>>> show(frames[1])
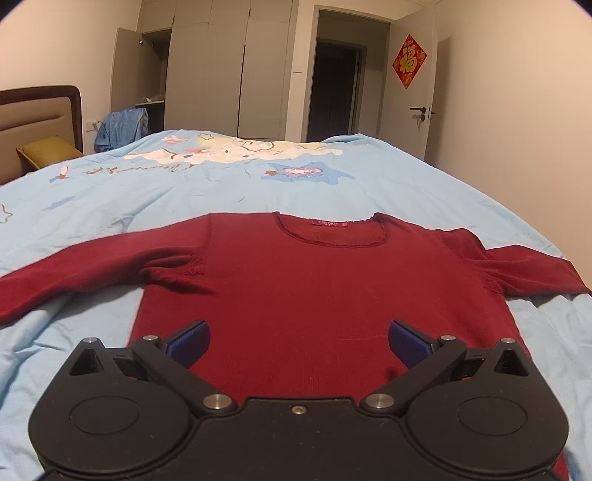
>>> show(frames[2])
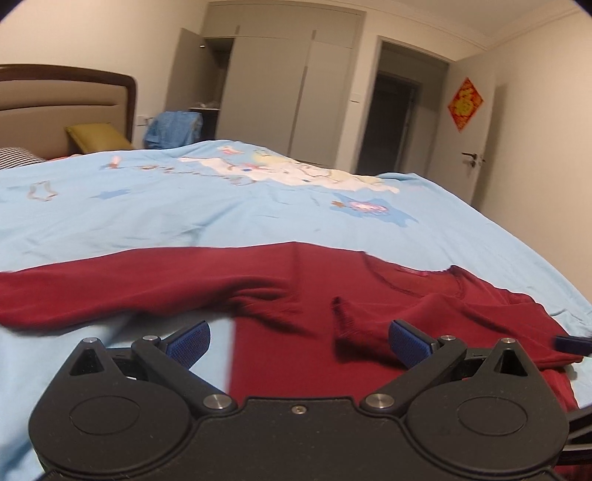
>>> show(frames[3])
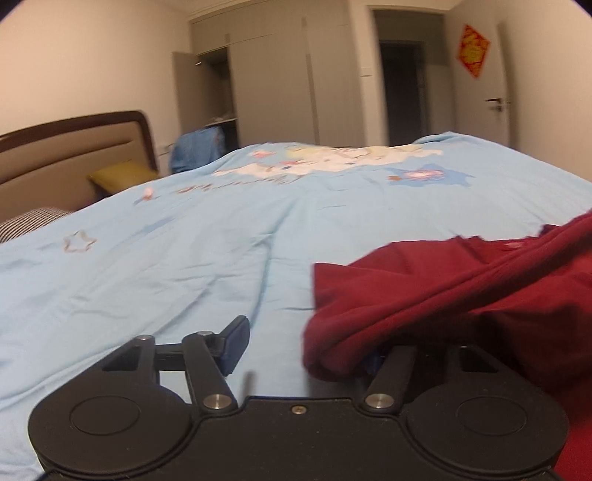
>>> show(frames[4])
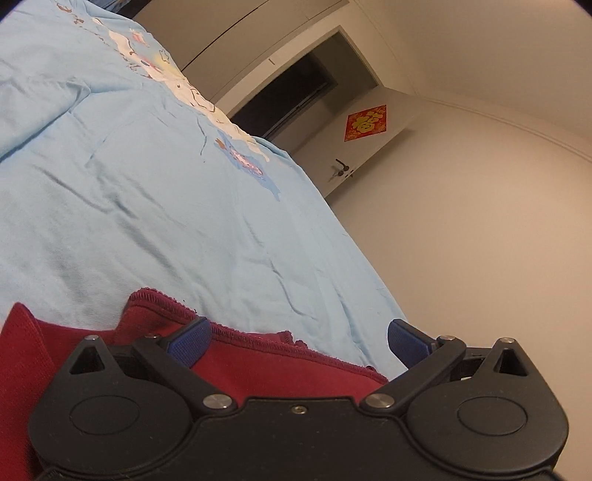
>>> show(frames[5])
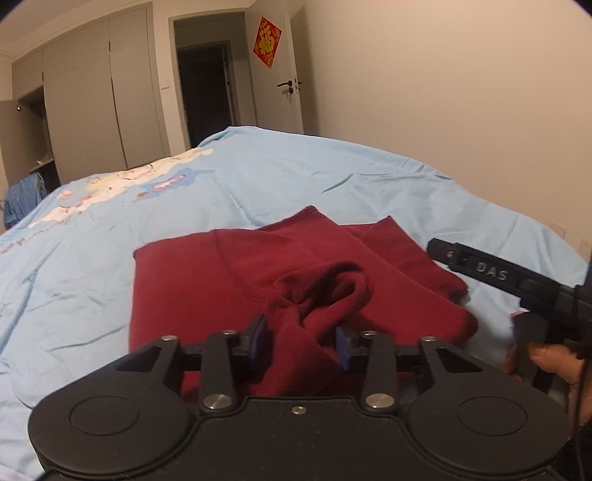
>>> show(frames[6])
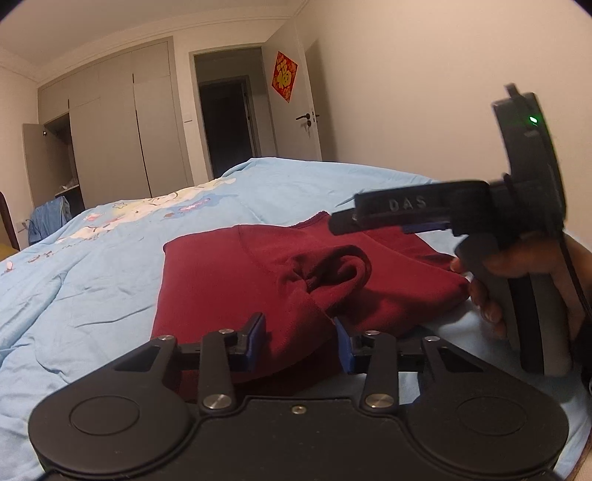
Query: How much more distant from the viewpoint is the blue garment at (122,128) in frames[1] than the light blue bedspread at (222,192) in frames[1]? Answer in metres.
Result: 1.37 m
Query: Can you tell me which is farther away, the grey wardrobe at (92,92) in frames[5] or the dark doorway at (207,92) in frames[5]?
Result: the dark doorway
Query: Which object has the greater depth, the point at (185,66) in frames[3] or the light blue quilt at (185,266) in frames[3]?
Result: the point at (185,66) in frames[3]
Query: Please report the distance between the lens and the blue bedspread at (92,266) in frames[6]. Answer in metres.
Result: 0.47 m
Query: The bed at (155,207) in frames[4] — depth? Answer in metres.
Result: 0.18 m
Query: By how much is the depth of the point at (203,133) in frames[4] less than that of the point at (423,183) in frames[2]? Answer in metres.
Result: 0.77 m
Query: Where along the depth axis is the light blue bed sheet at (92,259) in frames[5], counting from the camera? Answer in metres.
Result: 0.39 m
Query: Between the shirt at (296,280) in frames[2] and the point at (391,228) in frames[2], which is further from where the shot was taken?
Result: the point at (391,228) in frames[2]
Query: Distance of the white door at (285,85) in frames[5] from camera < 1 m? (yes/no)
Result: no
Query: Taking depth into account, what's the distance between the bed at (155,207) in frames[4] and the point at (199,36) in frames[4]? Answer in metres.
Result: 2.61 m
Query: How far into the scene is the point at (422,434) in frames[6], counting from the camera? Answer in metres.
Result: 0.05 m
